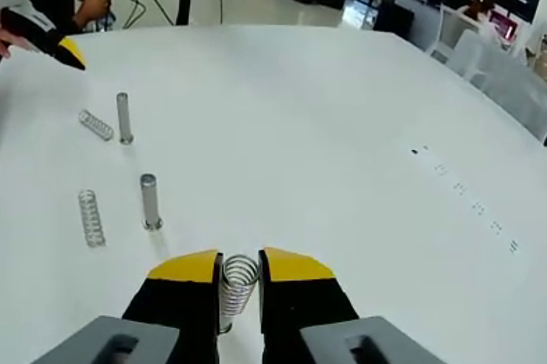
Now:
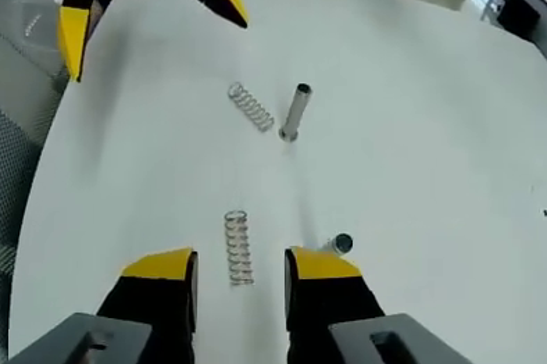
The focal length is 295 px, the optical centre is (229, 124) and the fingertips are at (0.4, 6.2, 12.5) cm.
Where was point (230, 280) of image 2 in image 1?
[88, 244]
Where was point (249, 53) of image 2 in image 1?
[96, 90]
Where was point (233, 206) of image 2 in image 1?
[85, 193]
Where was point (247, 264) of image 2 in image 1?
[97, 231]
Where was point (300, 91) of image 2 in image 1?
[118, 98]
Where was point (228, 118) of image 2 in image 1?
[80, 138]
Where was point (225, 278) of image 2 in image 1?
[85, 244]
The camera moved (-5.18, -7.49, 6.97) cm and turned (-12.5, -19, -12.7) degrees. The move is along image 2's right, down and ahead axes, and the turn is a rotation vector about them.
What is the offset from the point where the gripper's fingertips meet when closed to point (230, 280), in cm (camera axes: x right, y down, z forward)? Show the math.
Match in image 1: (88, 244)
Lens distortion: significant, but it mostly cancels in the depth
Corrected for the turn = (88, 244) rotated by (12.5, 19, 12.7) degrees = (186, 148)
Parallax in y = 148 - 280 = -132 px
Pixels from centre = 148 - 124 = 24 px
Depth = (focal length * move down - pixels from centre * move ahead) / parallax = (295 * (-7.49) - 24 * 6.97) / (-132) = (-2209.55 - 167.28) / (-132) = -2376.83 / (-132) = 18.0 cm
Right of the camera: about 0.1 cm
Down from the camera: about 10.5 cm
Offset = (right, down, depth) - fingertips = (0.1, 10.5, 18.0) - (0.4, 6.2, 12.5) = (-0.3, 4.3, 5.5) cm
Would the fingertips close on that exact spot? no
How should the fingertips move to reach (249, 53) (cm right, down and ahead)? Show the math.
Match in image 1: (96, 90)
Lens distortion: too large to triangulate
Estimated depth: about 32.3 cm
Right of the camera: about 2.2 cm
Down from the camera: about -8.0 cm
Offset = (right, down, depth) - fingertips = (2.2, -8.0, 32.3) - (0.4, 6.2, 12.5) = (1.8, -14.2, 19.8) cm
Would the fingertips close on that exact spot? no
